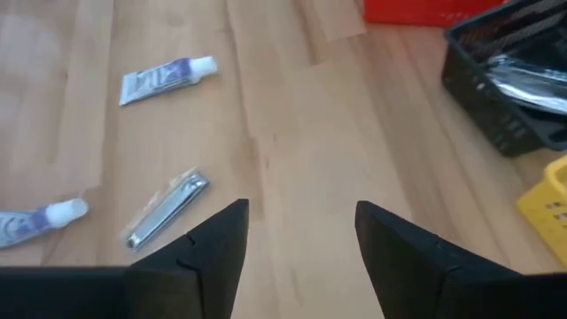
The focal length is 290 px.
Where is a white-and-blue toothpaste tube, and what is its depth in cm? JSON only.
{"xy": [180, 73], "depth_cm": 27.3}
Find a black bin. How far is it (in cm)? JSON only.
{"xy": [518, 30], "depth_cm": 24.5}
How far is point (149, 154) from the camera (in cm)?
25.8
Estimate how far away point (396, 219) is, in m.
0.088
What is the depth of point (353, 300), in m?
0.197
